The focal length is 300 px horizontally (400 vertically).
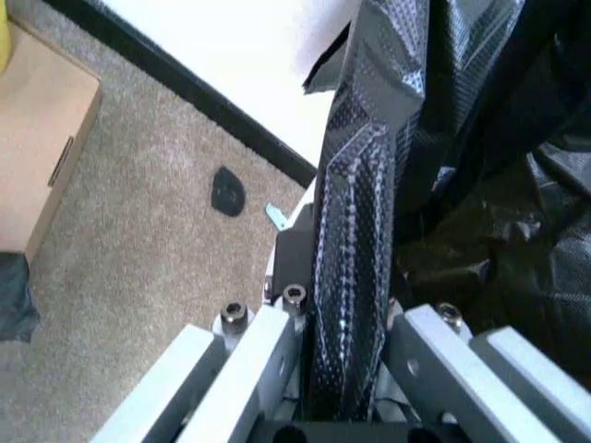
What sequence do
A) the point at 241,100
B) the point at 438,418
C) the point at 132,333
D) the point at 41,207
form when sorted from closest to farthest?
the point at 438,418 → the point at 41,207 → the point at 132,333 → the point at 241,100

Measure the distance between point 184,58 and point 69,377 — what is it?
1.107 ft

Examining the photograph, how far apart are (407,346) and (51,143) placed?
0.389 meters

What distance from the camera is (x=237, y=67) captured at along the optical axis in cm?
42.8

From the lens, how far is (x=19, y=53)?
318 millimetres

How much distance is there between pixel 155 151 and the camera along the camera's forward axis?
1.453 feet

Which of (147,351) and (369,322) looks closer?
(369,322)

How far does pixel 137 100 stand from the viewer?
441mm

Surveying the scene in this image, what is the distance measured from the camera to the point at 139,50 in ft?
1.411

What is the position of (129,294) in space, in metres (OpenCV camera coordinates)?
(-0.213, 0.069, 0.386)

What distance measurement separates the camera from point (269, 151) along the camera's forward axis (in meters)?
0.547

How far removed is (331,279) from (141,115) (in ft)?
1.468

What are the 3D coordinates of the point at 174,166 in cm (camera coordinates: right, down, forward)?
(-18.2, -6.5, 45.5)

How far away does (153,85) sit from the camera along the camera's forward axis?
18.10 inches

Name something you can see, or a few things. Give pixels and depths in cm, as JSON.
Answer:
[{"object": "cardboard box", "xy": [37, 156], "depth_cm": 31.0}]

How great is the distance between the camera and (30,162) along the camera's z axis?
1.001 ft

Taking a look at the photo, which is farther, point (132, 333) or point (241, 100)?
point (241, 100)

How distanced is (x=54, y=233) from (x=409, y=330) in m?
0.416
